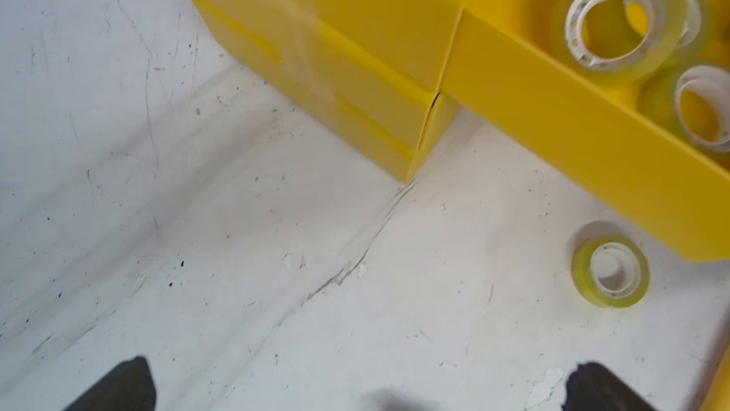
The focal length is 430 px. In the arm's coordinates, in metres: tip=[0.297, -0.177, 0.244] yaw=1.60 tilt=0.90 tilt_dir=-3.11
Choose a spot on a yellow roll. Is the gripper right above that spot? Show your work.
Yellow roll: pixel (611, 274)
Where the gripper would land: (366, 363)
Error right in the picture ≈ 0.179 m
Error up in the picture ≈ 0.054 m
Picture right, in the arm's axes = (cos(yaw), sin(yaw)) = (cos(1.60), sin(1.60)) = (-0.029, 1.000)
Picture up, in the arm's axes = (-sin(yaw), cos(yaw)) = (-1.000, -0.029)
Move = error right × picture right + error up × picture up = 0.179 × (-0.029, 1.000) + 0.054 × (-1.000, -0.029) = (-0.059, 0.177) m
Goal = tip + move = (0.297, -0.177) + (-0.059, 0.177) = (0.238, 0.000) m
Length of the move = √((-0.059)² + 0.177²) = 0.187 m
Lined up (within 0.02 m)? 0.187 ≥ 0.02, so no
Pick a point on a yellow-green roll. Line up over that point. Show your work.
Yellow-green roll: pixel (704, 80)
Where the gripper would land: (366, 363)
Error right in the picture ≈ 0.147 m
Error up in the picture ≈ 0.106 m
Picture right, in the arm's axes = (cos(yaw), sin(yaw)) = (cos(1.60), sin(1.60)) = (-0.029, 1.000)
Picture up, in the arm's axes = (-sin(yaw), cos(yaw)) = (-1.000, -0.029)
Move = error right × picture right + error up × picture up = 0.147 × (-0.029, 1.000) + 0.106 × (-1.000, -0.029) = (-0.110, 0.144) m
Goal = tip + move = (0.297, -0.177) + (-0.110, 0.144) = (0.187, -0.033) m
Length of the move = √((-0.110)² + 0.144²) = 0.181 m
Lined up already (within 0.02 m)? 0.181 ≥ 0.02, so no
